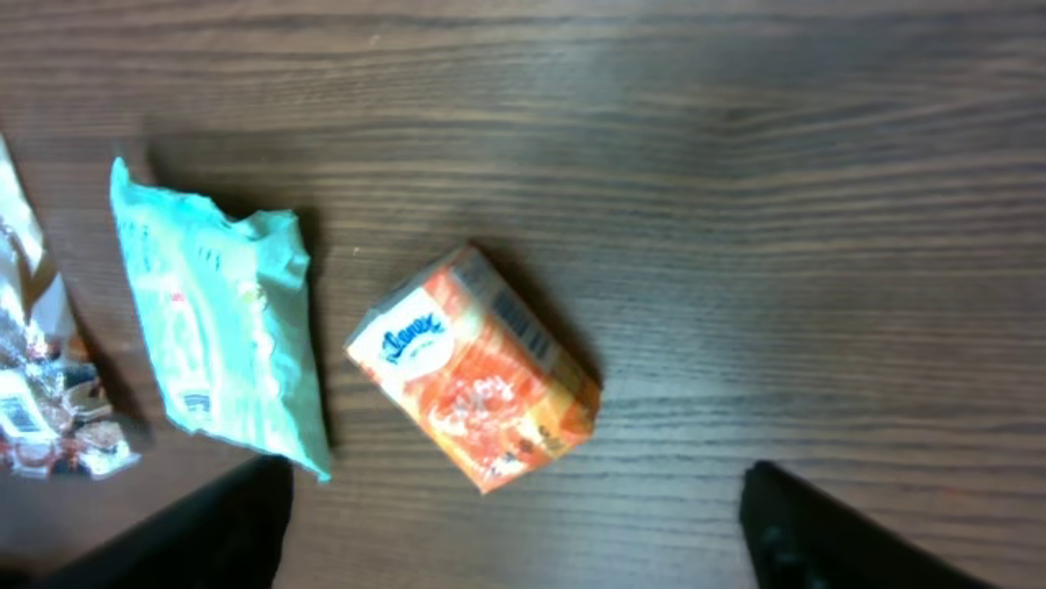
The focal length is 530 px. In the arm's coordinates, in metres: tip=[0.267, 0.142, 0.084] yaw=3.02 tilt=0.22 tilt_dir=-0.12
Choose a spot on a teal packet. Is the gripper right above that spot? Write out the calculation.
Teal packet: pixel (216, 267)
Where the gripper would land: (582, 284)
Gap right in the picture ~ -0.118 m
Gap up in the picture ~ 0.006 m
Picture right, in the arm's axes = (cos(yaw), sin(yaw)) = (cos(3.02), sin(3.02)) = (-0.993, 0.121)
Picture up, in the arm's axes = (-sin(yaw), cos(yaw)) = (-0.121, -0.993)
Move = gap right * picture right + gap up * picture up = -0.118 * (-0.993, 0.121) + 0.006 * (-0.121, -0.993) = (0.116, -0.020) m
Target = tip + move = (0.267, 0.142) + (0.116, -0.020) = (0.383, 0.122) m
Distance to move = sqrt(0.116**2 + (-0.020)**2) = 0.118 m
Lined up (within 0.02 m)? 0.118 >= 0.02, so no
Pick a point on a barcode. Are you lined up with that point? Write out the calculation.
Barcode: pixel (510, 310)
Where the gripper would land: (582, 284)
Gap right in the picture ~ -0.022 m
Gap up in the picture ~ -0.005 m
Picture right, in the arm's axes = (cos(yaw), sin(yaw)) = (cos(3.02), sin(3.02)) = (-0.993, 0.121)
Picture up, in the arm's axes = (-sin(yaw), cos(yaw)) = (-0.121, -0.993)
Move = gap right * picture right + gap up * picture up = -0.022 * (-0.993, 0.121) + (-0.005) * (-0.121, -0.993) = (0.022, 0.002) m
Target = tip + move = (0.267, 0.142) + (0.022, 0.002) = (0.289, 0.144) m
Distance to move = sqrt(0.022**2 + 0.002**2) = 0.022 m
Lined up (within 0.02 m)? 0.022 >= 0.02, so no
